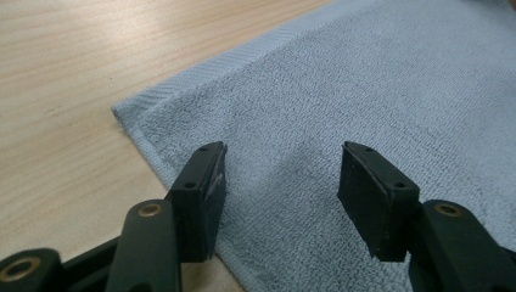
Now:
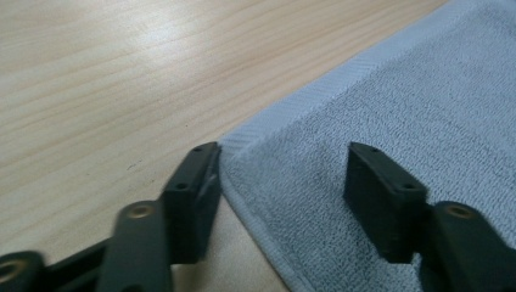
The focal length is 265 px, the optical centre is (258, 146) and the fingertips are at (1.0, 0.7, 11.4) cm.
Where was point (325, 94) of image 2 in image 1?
[245, 58]
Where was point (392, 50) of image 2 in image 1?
[314, 22]
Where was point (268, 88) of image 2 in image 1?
[197, 49]
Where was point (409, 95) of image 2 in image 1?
[323, 60]
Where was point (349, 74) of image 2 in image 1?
[270, 41]
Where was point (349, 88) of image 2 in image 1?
[269, 53]
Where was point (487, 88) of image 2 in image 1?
[394, 56]
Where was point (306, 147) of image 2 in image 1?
[219, 103]
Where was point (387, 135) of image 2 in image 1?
[299, 93]
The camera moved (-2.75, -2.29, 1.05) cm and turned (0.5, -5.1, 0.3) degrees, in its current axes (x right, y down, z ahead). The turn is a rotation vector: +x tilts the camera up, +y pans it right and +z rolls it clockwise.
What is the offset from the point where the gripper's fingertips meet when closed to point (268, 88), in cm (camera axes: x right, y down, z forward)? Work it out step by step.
Match in image 1: (197, 49)
Lens distortion: small
Corrected for the turn = (197, 49) rotated by (-0.5, 5.1, -0.3) degrees = (221, 53)
Disparity in x = 221 - 268 = -47 px
Pixels from centre = 221 - 258 = -37 px
Depth = (focal length · move right - pixels from centre · move ahead) / disparity = (265 · (-2.75) - (-37) · 1.05) / (-47) = (-728.75 - (-38.85)) / (-47) = -689.9 / (-47) = 14.7 cm
Right of the camera = (x - centre x) · depth / focal length = (268 - 258) · 14.7 / 265 = 0.6 cm
Down from the camera = (y - centre y) · depth / focal length = (88 - 146) · 14.7 / 265 = -3.2 cm
Offset = (right, down, depth) - fingertips = (0.6, -3.2, 14.7) - (1.0, 0.7, 11.4) = (-0.4, -3.9, 3.3) cm
If I closed now, would that point be between the fingertips? no
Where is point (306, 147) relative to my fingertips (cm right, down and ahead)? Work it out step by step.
Match in image 1: (219, 103)
Lens distortion: small
Corrected for the turn = (219, 103) rotated by (-0.5, 5.1, -0.3) degrees = (243, 106)
Disparity in x = 243 - 306 = -63 px
Pixels from centre = 243 - 258 = -15 px
Depth = (focal length · move right - pixels from centre · move ahead) / disparity = (265 · (-2.75) - (-15) · 1.05) / (-63) = (-728.75 - (-15.75)) / (-63) = -713 / (-63) = 11.3 cm
Right of the camera = (x - centre x) · depth / focal length = (306 - 258) · 11.3 / 265 = 2.0 cm
Down from the camera = (y - centre y) · depth / focal length = (147 - 146) · 11.3 / 265 = 0.0 cm
Offset = (right, down, depth) - fingertips = (2.0, 0.0, 11.3) - (1.0, 0.7, 11.4) = (1.0, -0.7, -0.1) cm
If I closed now, would that point be between the fingertips? yes
